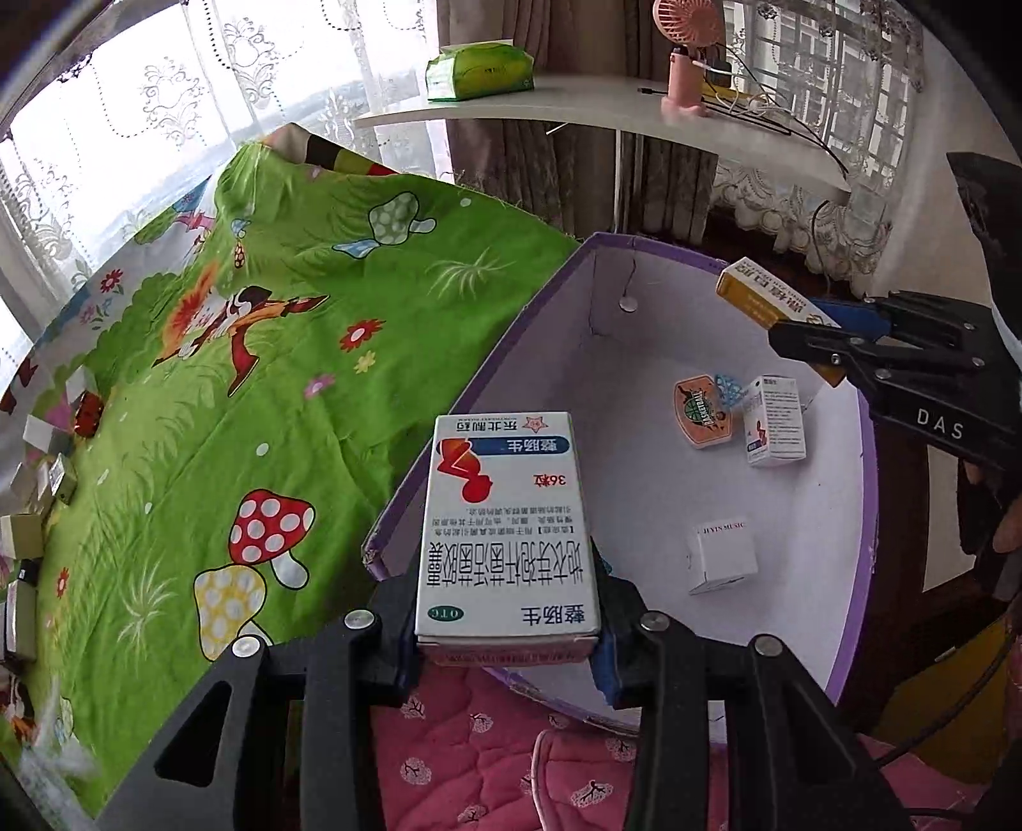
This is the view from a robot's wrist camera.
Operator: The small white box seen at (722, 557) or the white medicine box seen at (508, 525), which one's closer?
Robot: The white medicine box
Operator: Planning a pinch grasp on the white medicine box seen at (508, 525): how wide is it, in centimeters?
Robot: 4.0 centimeters
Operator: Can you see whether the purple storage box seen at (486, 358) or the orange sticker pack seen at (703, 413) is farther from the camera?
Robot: The orange sticker pack
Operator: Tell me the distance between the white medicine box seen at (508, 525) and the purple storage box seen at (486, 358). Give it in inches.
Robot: 6.1 inches
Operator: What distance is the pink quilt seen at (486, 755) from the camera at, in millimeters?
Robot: 161 millimeters
